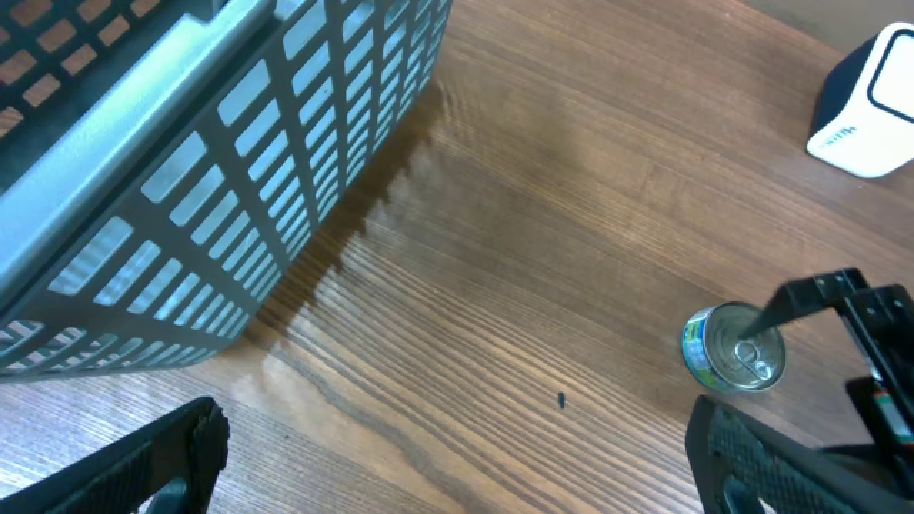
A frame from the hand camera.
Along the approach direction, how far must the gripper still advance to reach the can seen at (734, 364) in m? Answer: ~0.219 metres
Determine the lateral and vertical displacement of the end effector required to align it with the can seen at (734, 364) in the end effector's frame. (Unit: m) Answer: right: 0.219 metres / down: 0.163 metres
